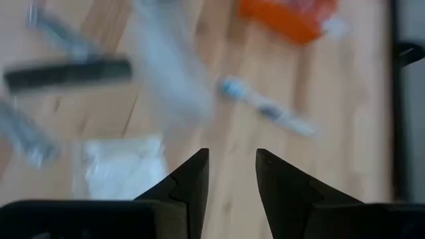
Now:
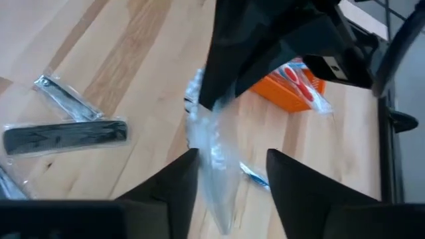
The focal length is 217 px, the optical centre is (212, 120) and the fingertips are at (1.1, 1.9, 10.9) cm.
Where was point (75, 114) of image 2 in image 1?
[76, 49]
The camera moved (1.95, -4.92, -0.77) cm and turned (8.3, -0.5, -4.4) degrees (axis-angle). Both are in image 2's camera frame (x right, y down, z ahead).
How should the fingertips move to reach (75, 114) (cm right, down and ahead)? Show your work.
In image 1: (76, 49)
Lens distortion: small
Without the rotation = (76, 49) rotated by (-8.3, 0.5, 4.4) degrees = (88, 73)
Shift in y = 73 - 114 = -41 px
Pixels from centre = 73 - 120 = -47 px
Depth = (focal length * move down - pixels from centre * move ahead) / shift = (217 * (-4.92) - (-47) * (-0.77)) / (-41) = (-1067.64 - 36.19) / (-41) = -1103.83 / (-41) = 26.9 cm
Right of the camera: about -17.2 cm
Down from the camera: about -0.7 cm
Offset = (right, down, depth) - fingertips = (-17.2, -0.7, 26.9) - (1.1, 1.9, 10.9) = (-18.3, -2.6, 16.0) cm
Is that point where the fingertips would close? no
